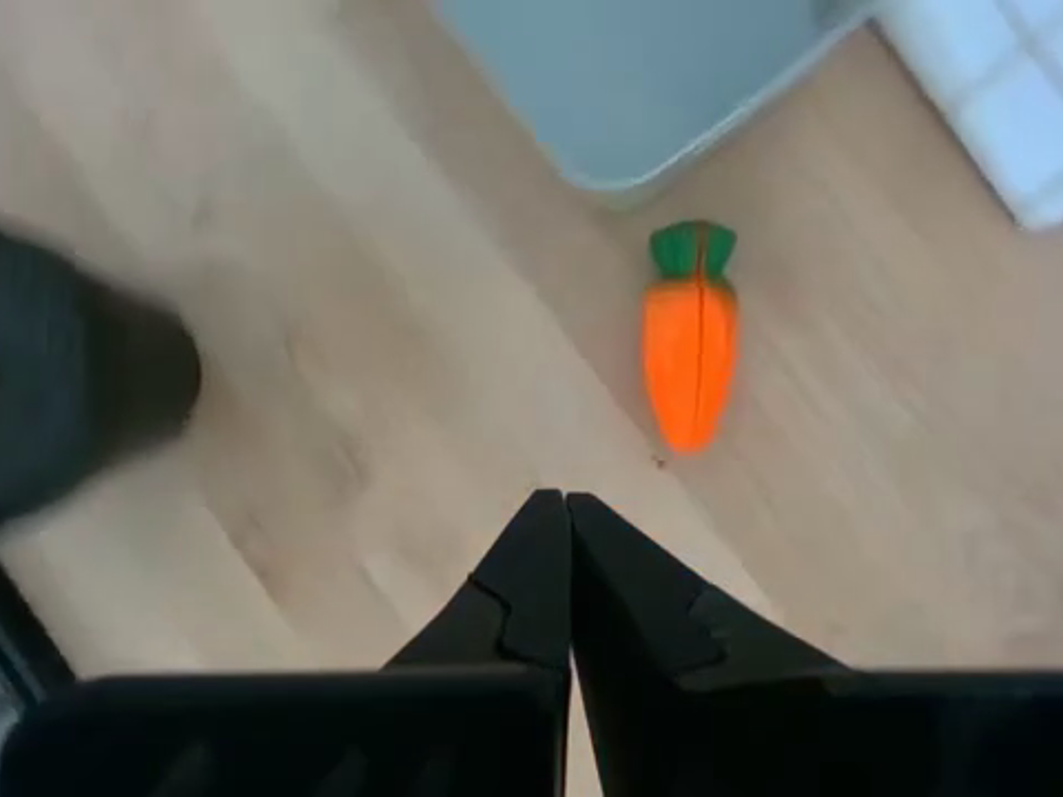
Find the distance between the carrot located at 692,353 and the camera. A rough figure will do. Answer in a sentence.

The depth is 0.28 metres.

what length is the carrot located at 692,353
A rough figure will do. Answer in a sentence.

I'd say 0.09 metres.

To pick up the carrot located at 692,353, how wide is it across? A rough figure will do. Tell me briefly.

Maybe 0.04 metres.

